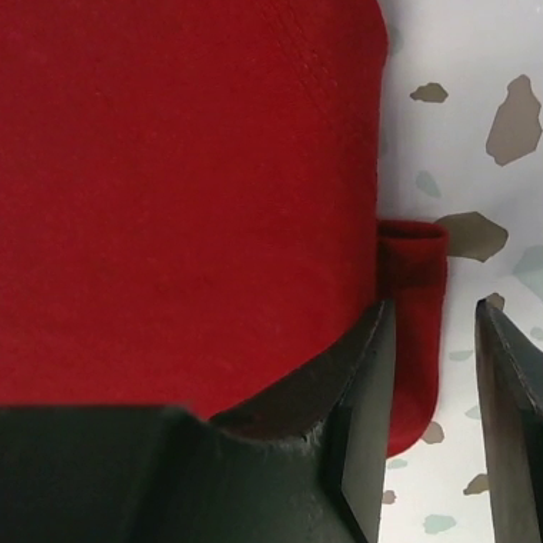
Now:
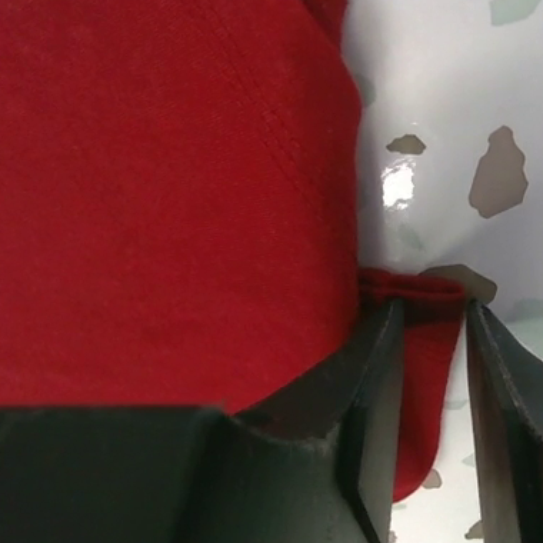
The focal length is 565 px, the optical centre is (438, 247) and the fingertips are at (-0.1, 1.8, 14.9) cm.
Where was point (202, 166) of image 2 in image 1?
[230, 110]
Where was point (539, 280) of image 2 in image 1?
out of view
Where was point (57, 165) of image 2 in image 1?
[77, 112]
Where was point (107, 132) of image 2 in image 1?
[133, 77]
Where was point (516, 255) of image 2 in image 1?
[528, 202]
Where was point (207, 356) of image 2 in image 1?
[218, 311]
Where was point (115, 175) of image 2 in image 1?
[137, 122]
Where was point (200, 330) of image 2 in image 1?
[212, 284]
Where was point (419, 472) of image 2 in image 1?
[420, 422]
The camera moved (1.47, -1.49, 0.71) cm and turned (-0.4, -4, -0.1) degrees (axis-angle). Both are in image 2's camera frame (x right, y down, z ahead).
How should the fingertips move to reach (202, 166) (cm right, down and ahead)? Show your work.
Same point in image 1: (230, 110)
Lens distortion: small
With the camera's turn undone = (230, 110) rotated by (0.4, 4, 0.1) degrees = (274, 109)
Disparity in x = 274 − 202 = 72 px
Pixels from centre = 274 − 438 = -164 px
Depth = (focal length × move right − pixels from centre × move ahead) / disparity = (565 × 1.47 − (-164) × 0.71) / 72 = (830.55 − (-116.44)) / 72 = 946.99 / 72 = 13.2 cm
Right of the camera = (x − centre x) × depth / focal length = (202 − 438) × 13.2 / 565 = -5.5 cm
Down from the camera = (y − centre y) × depth / focal length = (166 − 247) × 13.2 / 565 = -1.9 cm
Offset = (right, down, depth) − fingertips = (-5.5, -1.9, 13.2) − (-0.1, 1.8, 14.9) = (-5.4, -3.7, -1.7) cm
Between the fingers? no
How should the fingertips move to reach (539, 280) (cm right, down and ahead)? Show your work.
Same point in image 1: out of view, so can't triangulate
Depth by eye ≈ 14.3 cm
Right of the camera = (x − centre x) × depth / focal length = (539 − 438) × 14.3 / 565 = 2.6 cm
Down from the camera = (y − centre y) × depth / focal length = (280 − 247) × 14.3 / 565 = 0.8 cm
Offset = (right, down, depth) − fingertips = (2.6, 0.8, 14.3) − (-0.1, 1.8, 14.9) = (2.7, -1.0, -0.6) cm
Between the fingers? maybe
